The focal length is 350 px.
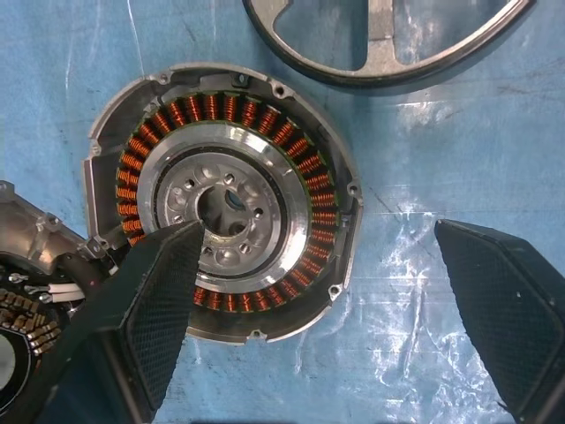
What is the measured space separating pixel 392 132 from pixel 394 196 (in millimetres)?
24

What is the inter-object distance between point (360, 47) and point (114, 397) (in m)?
0.118

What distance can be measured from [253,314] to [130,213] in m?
0.057

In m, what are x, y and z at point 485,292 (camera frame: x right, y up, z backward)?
(0.045, -0.018, -0.078)

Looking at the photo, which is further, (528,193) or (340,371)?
(340,371)

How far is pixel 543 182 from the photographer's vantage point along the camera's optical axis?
0.393ft

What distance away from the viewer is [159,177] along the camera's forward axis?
0.381 ft

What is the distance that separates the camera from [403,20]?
0.111 m

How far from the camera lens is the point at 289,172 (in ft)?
0.357

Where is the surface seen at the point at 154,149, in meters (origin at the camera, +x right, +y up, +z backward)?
(-0.042, 0.021, -0.114)

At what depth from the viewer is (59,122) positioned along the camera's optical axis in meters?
0.144

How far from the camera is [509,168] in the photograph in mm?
120

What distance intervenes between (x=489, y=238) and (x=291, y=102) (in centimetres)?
6.3

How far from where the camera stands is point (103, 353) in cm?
5.7

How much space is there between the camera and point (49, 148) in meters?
0.149

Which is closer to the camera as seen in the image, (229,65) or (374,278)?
(229,65)

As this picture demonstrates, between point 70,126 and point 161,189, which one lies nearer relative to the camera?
point 161,189

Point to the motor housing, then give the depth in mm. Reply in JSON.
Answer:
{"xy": [225, 199], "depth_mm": 121}
